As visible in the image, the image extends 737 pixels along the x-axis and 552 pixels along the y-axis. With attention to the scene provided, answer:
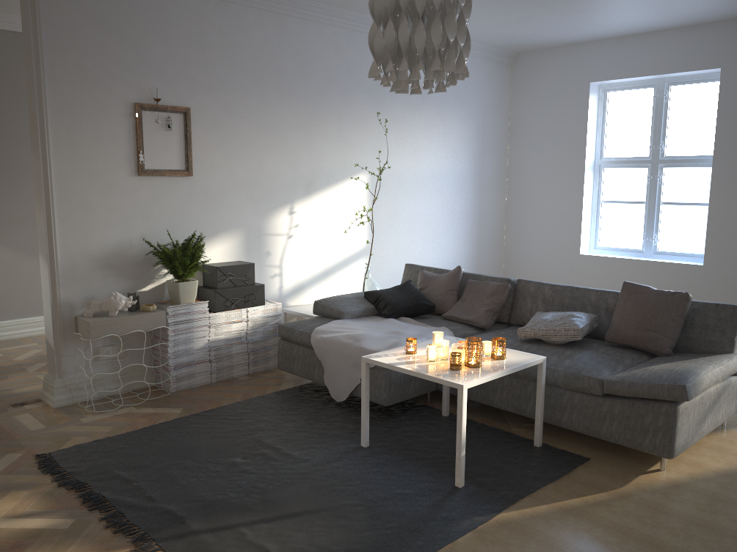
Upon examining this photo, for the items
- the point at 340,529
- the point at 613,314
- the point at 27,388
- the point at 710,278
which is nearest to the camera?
the point at 340,529

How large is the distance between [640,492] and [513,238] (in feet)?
14.8

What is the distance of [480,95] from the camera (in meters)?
6.78

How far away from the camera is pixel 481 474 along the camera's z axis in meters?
3.16

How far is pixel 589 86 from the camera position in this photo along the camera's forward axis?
6.48 m

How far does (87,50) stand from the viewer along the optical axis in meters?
4.03

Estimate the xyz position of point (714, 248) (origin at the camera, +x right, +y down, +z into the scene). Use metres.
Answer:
(3.08, -0.24, 5.78)

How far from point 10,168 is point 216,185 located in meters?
2.26

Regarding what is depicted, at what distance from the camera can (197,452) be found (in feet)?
11.1

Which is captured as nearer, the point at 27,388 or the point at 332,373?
the point at 332,373

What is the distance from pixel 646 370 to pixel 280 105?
3.27 meters

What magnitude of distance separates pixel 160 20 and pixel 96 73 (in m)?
0.59

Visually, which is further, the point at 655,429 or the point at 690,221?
the point at 690,221

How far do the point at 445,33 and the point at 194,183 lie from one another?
2.89 meters

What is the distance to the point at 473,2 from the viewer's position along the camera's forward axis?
16.6ft

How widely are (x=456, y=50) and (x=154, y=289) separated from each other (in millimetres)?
3006

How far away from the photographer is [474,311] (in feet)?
15.1

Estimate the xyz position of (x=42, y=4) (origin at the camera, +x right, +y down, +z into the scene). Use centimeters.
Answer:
(-190, -158, 383)

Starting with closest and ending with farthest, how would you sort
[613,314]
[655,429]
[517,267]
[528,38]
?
[655,429] < [613,314] < [528,38] < [517,267]

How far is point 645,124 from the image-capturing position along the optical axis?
6.37 m

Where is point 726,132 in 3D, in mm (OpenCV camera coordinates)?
(3089, -1242, 5633)

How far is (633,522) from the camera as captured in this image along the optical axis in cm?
273

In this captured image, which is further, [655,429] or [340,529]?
[655,429]
